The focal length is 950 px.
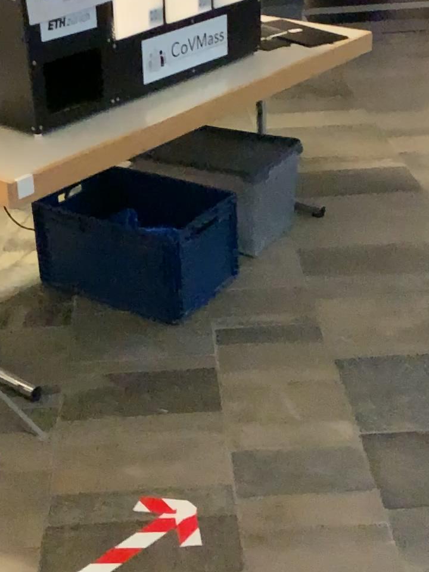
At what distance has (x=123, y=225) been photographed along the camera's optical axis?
307 cm

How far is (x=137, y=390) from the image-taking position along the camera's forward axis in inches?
107

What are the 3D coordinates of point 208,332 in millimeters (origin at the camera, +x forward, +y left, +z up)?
(2977, 19, -143)

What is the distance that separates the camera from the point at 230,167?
3.35 metres

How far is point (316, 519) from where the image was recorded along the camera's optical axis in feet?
7.34

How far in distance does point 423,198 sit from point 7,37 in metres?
2.01

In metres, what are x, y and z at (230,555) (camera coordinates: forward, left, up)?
(2.15, -0.03, -0.59)

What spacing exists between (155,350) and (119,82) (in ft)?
2.67

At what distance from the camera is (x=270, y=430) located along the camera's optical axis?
8.32 ft

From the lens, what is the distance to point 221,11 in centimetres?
291

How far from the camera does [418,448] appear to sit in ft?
8.05

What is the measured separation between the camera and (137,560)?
7.02ft

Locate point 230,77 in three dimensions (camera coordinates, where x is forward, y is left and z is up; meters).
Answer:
(2.89, -0.05, 0.64)

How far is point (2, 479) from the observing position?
240 cm
